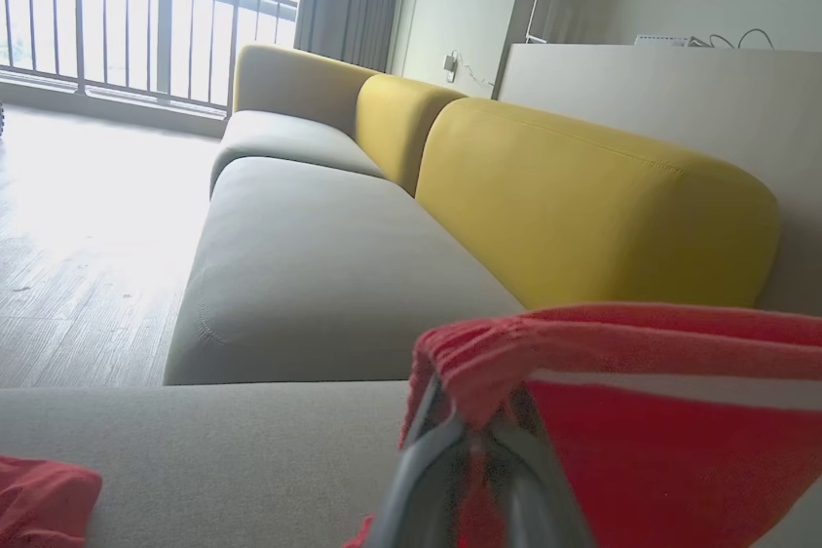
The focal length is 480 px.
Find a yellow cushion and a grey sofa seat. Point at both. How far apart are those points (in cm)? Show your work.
Yellow cushion: at (602, 215), depth ≈ 79.5 cm
Grey sofa seat: at (333, 270), depth ≈ 76.6 cm
Gap in the image plane ≈ 45.0 cm
Depth gap = 79.5 - 76.6 = 2.9 cm
Distance = sqrt(gap in the image plane^2 + depth gap^2) = sqrt(45.0^2 + 2.9^2) = 45.1 cm
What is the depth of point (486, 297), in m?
0.843
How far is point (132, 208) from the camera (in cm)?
178.5
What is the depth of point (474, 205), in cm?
122.8
